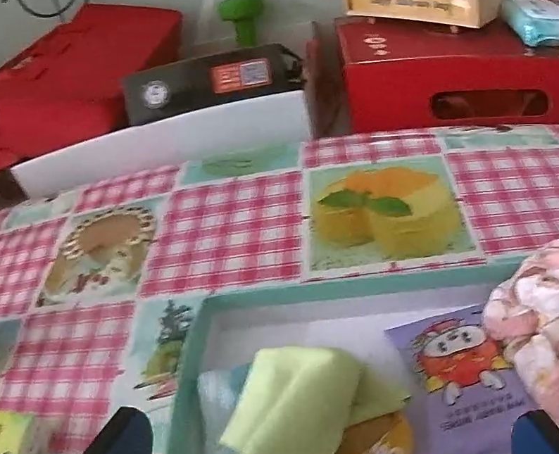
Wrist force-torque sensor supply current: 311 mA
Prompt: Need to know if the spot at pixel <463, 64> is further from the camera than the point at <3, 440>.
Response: Yes.

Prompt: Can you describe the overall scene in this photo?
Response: A table is covered with a pink-and-white checked tablecloth decorated with pictures of desserts. In front is a shallow tray with a teal rim holding a light-green cloth, a purple packet and other items. Red boxes and a dark box stand toward the back.

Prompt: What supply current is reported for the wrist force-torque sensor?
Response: The reported supply current is 311 mA.

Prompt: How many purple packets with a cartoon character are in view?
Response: One

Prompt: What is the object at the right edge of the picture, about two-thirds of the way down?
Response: A bunched-up pink and white patterned fabric item

